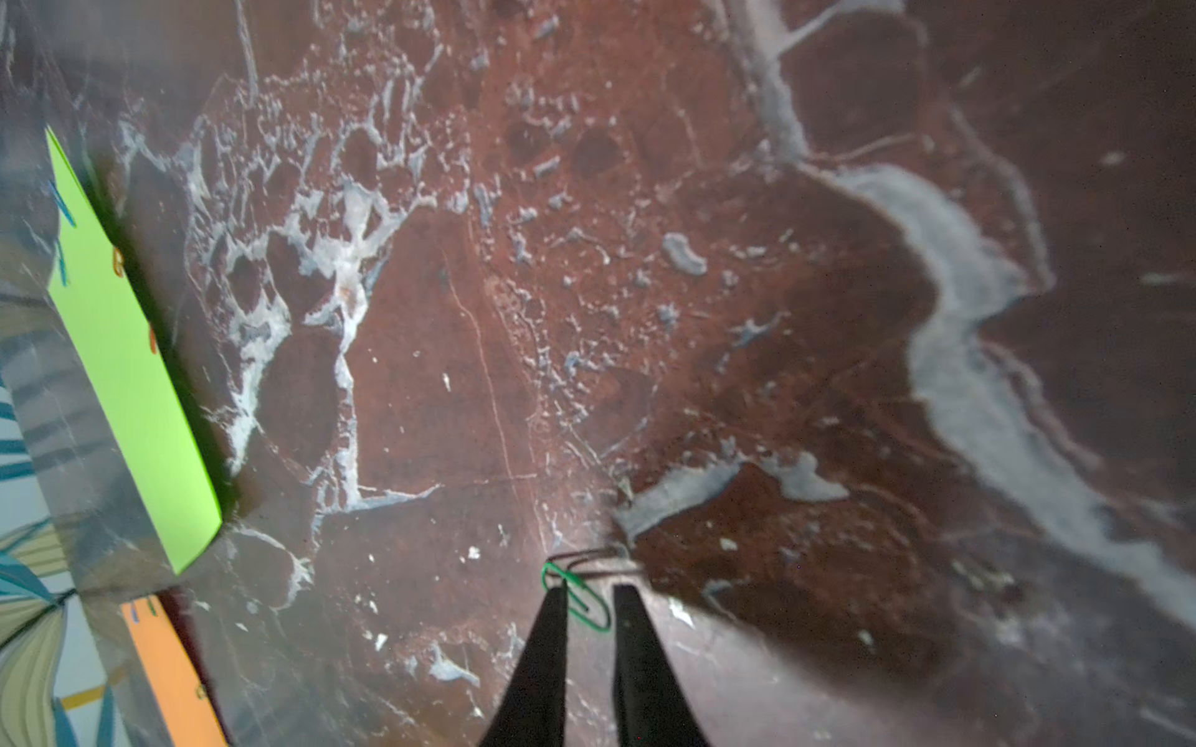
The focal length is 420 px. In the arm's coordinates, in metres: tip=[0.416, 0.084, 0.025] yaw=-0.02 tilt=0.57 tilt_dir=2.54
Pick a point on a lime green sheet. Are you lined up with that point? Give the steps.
Lime green sheet: at (131, 374)
Where the gripper would land: (613, 575)
Offset right in the image ≈ -0.310 m
Offset up in the image ≈ 0.020 m
Image right, in the arm's axes = (cos(yaw), sin(yaw)) = (cos(-0.02), sin(-0.02)) = (1.000, -0.020)
Image up, in the arm's axes = (-sin(yaw), cos(yaw)) = (0.020, 1.000)
Move = offset right · image right + offset up · image up = -0.310 · (1.000, -0.020) + 0.020 · (0.020, 1.000) = (-0.310, 0.026) m
Goal = tip + move = (0.416, 0.084) + (-0.310, 0.026) = (0.106, 0.110) m
Distance to move = √((-0.310)² + 0.026²) = 0.311 m
Lined up (within 0.02 m)? 0.311 ≥ 0.02, so no
